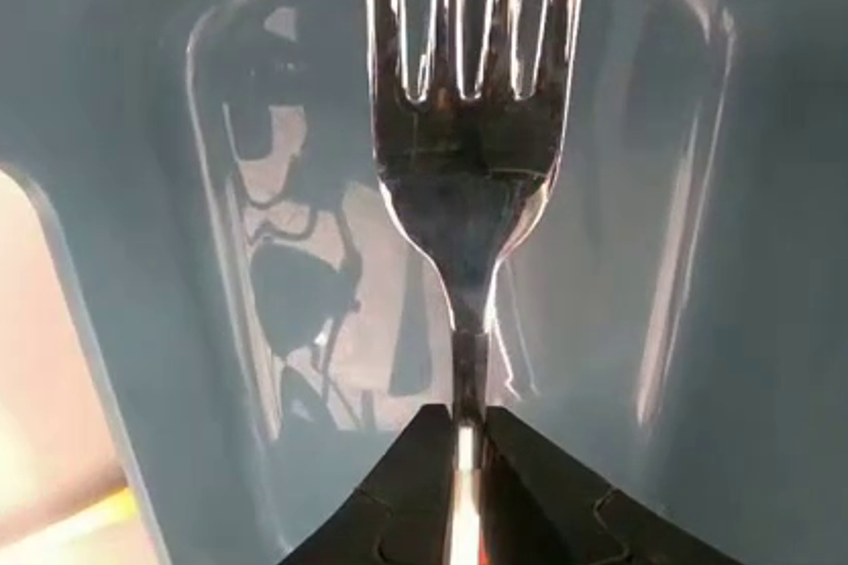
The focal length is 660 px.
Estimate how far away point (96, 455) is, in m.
0.190
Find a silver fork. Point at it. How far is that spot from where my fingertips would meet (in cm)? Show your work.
Where the fingertips would meet: pixel (478, 438), depth: about 10.9 cm
Silver fork: pixel (469, 135), depth: about 9.1 cm
Ahead = object depth - fingertip depth = 9.1 - 10.9 = -1.8 cm
Right of the fingertips: about -0.3 cm
Down from the fingertips: about -4.5 cm
Straight-line distance = sqrt(ahead^2 + right^2 + down^2) = sqrt((-1.8)^2 + (-0.3)^2 + (-4.5)^2) = 4.9 cm
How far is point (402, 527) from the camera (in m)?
0.067
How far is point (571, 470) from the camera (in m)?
0.081
